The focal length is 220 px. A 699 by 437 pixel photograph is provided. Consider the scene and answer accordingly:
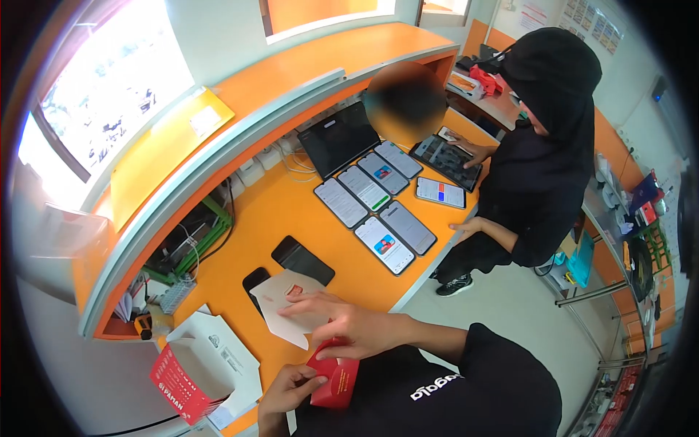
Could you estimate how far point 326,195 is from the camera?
63.1 cm

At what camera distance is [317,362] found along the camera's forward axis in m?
0.253

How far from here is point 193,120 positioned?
342 mm

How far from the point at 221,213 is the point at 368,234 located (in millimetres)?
401

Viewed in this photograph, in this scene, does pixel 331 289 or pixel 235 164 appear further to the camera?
pixel 331 289

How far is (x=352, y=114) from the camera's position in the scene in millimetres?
1047

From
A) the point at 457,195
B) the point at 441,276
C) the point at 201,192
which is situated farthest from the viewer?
the point at 441,276

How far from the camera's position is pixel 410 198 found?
2.087 feet

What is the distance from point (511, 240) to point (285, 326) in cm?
59.6

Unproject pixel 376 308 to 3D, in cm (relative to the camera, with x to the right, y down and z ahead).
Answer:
(5.4, 20.9, 51.2)

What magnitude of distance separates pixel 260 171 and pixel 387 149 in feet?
1.381

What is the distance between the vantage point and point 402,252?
571mm

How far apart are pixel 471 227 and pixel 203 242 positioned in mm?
761

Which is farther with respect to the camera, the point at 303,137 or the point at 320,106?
the point at 303,137

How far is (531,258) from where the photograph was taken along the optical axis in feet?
1.541

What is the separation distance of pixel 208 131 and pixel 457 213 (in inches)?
26.62

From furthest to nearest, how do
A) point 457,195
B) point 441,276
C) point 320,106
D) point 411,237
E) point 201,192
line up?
point 441,276 → point 457,195 → point 411,237 → point 320,106 → point 201,192

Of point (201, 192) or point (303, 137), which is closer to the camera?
point (201, 192)

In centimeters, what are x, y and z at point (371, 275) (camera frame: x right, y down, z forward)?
(4.2, 13.3, 54.5)

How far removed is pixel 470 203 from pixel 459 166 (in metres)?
0.143

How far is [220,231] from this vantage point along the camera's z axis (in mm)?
537

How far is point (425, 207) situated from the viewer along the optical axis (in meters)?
0.628

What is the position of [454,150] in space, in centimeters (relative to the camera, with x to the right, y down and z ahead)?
(36.6, -26.4, 73.1)
